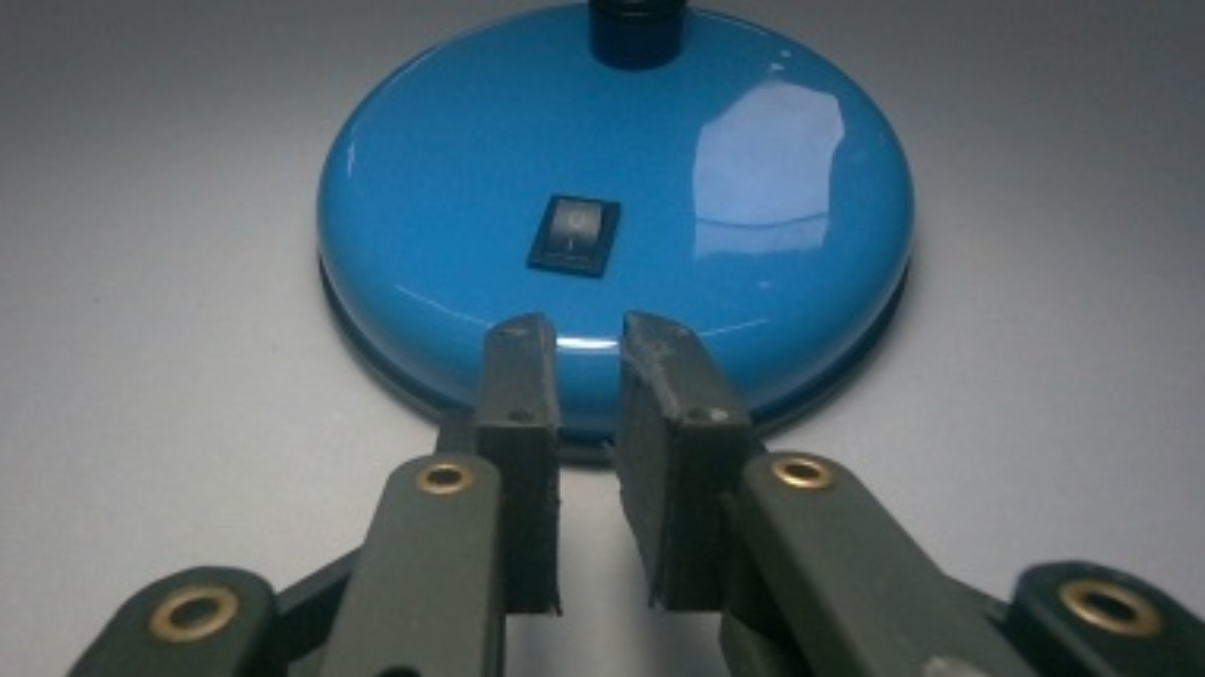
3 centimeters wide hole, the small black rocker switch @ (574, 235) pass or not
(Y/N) Y
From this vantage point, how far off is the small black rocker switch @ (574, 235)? 138 millimeters, roughly.
